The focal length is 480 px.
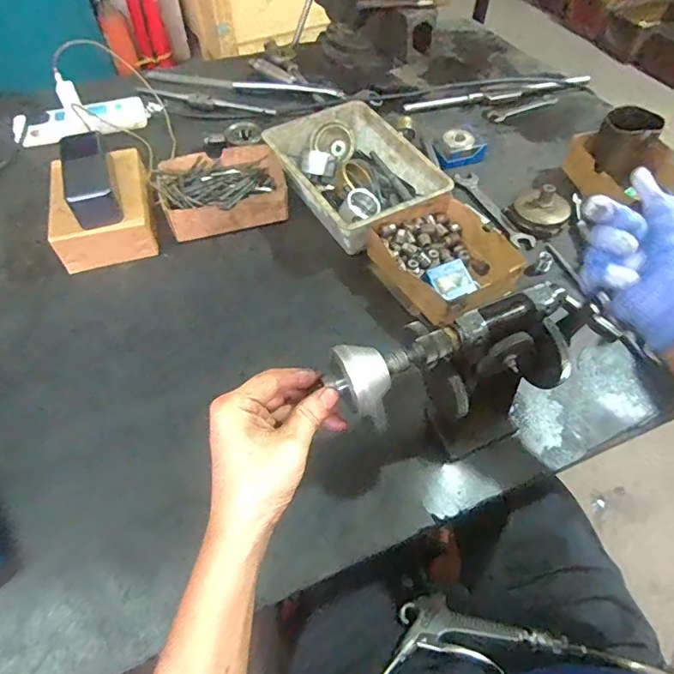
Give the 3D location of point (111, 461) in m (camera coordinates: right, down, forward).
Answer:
(-0.225, 0.125, 0.479)

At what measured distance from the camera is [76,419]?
19.60 inches

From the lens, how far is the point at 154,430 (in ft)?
1.672

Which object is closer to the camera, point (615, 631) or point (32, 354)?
point (615, 631)

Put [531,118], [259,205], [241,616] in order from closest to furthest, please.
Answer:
[241,616], [259,205], [531,118]

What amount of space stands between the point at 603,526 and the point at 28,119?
132.6 cm

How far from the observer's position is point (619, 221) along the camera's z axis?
407mm

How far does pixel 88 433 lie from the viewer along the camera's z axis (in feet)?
1.611

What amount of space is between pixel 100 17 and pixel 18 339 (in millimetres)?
1912

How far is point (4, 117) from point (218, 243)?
0.455 metres

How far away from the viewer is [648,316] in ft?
1.293

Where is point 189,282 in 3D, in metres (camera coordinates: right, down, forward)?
(-0.195, -0.072, 0.635)

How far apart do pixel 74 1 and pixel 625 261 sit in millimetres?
2208

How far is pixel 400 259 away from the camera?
0.607 meters

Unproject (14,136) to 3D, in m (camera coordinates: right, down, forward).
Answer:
(-0.529, -0.328, 0.784)

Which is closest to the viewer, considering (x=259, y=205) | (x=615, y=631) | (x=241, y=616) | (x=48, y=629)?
(x=241, y=616)

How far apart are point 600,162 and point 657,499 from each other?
76.9 centimetres

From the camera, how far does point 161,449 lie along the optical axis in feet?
1.635

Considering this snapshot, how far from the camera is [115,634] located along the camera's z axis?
0.392 m

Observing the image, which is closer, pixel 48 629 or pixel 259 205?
pixel 48 629

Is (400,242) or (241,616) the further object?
(400,242)

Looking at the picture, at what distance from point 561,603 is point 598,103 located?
2.776 ft

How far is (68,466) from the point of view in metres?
0.463
